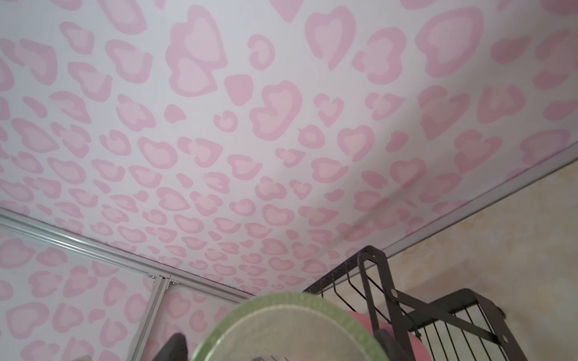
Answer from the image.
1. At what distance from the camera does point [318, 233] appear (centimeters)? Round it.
59 cm or so.
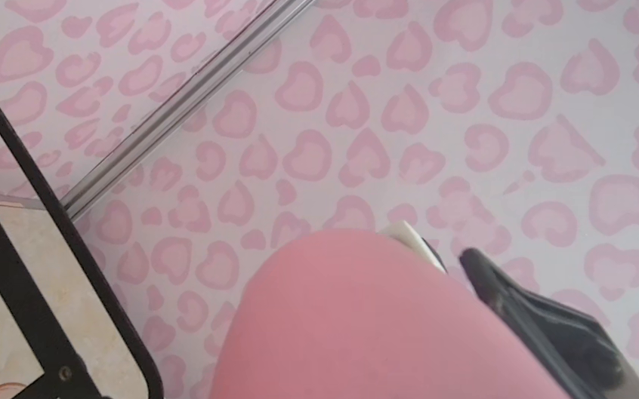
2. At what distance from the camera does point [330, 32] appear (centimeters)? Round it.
78 cm or so.
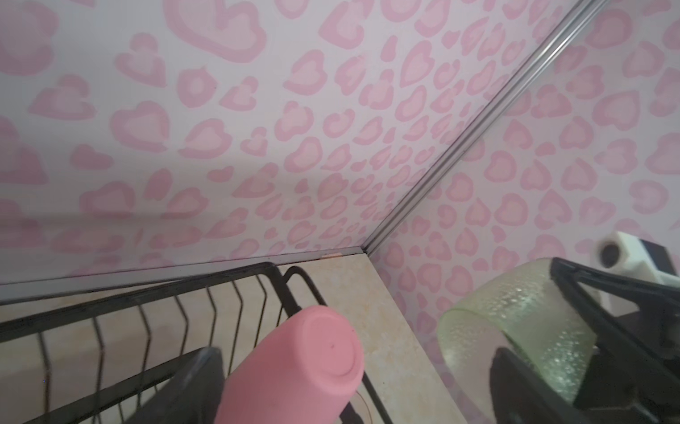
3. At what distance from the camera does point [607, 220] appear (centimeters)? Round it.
57 cm or so.
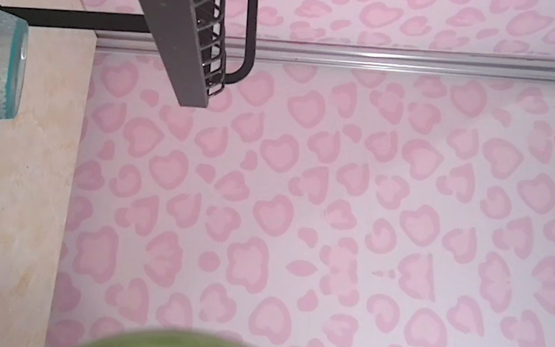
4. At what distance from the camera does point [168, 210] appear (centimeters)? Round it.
85 cm or so.
